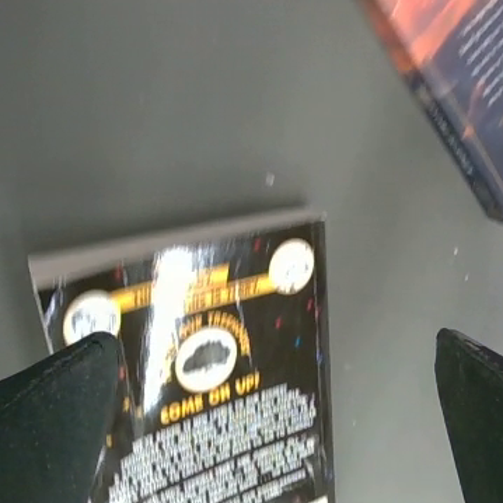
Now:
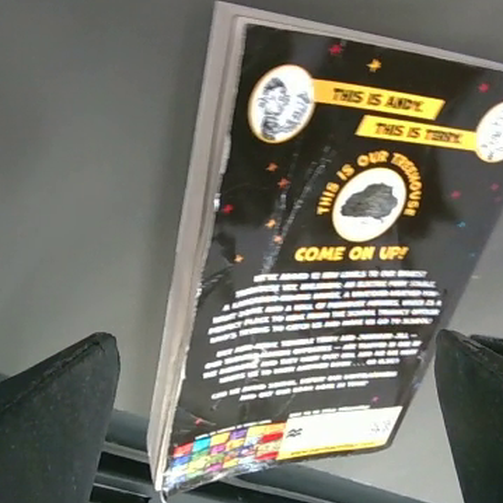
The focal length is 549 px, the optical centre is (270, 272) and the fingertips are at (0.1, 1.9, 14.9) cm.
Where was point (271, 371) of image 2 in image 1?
out of view
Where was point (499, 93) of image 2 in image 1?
[272, 241]
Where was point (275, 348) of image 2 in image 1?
[180, 494]
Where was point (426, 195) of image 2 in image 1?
[253, 334]
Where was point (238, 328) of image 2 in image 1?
[137, 491]
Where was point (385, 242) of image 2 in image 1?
[237, 379]
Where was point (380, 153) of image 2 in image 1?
[195, 322]
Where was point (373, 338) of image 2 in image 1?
[267, 454]
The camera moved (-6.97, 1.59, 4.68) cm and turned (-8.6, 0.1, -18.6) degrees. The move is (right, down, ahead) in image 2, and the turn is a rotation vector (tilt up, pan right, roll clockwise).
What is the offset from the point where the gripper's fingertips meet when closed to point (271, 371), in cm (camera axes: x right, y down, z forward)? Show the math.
Match in image 1: out of view, so can't triangulate
Estimated depth ≈ 22.9 cm
Right of the camera = (x − centre x) × depth / focal length = (271 − 270) × 22.9 / 549 = 0.0 cm
Down from the camera = (y − centre y) × depth / focal length = (371 − 272) × 22.9 / 549 = 4.1 cm
From the fingertips = (right, down, depth) − fingertips = (0.0, 4.1, 22.9) − (0.1, 1.9, 14.9) = (-0.1, 2.2, 8.0) cm
Would the fingertips close on that exact spot? no
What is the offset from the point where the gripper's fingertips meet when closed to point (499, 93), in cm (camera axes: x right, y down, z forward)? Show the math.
Match in image 1: (272, 241)
Lens distortion: small
Without the rotation = (272, 241) rotated by (8.6, -0.1, 18.6) degrees = (295, 161)
Shift in x = 295 − 499 = -204 px
Pixels from centre = 295 − 270 = 25 px
Depth = (focal length × move right − pixels from centre × move ahead) / shift = (549 × (-6.97) − 25 × 4.68) / (-204) = (-3826.53 − 117) / (-204) = -3943.53 / (-204) = 19.3 cm
Right of the camera = (x − centre x) × depth / focal length = (499 − 270) × 19.3 / 549 = 8.1 cm
Down from the camera = (y − centre y) × depth / focal length = (93 − 272) × 19.3 / 549 = -6.3 cm
From the fingertips = (right, down, depth) − fingertips = (8.1, -6.3, 19.3) − (0.1, 1.9, 14.9) = (8.0, -8.2, 4.4) cm
Would the fingertips close on that exact spot? no
